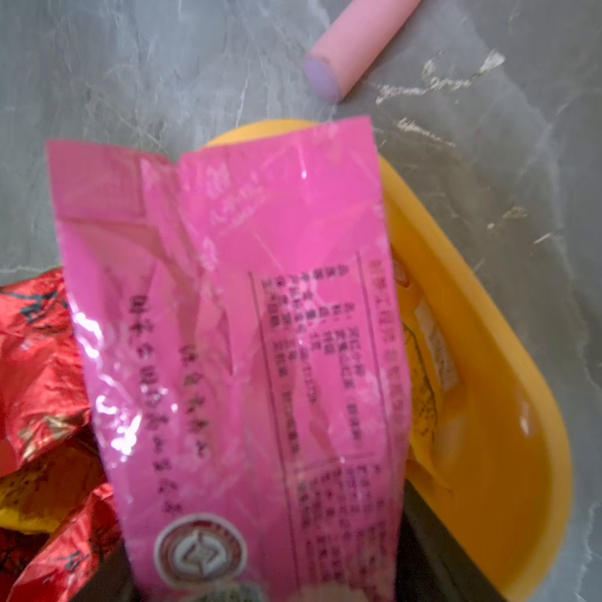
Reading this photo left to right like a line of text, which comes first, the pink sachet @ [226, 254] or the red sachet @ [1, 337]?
the red sachet
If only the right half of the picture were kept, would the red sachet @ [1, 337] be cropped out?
yes
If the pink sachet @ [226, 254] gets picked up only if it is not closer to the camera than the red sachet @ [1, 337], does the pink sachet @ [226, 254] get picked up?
no
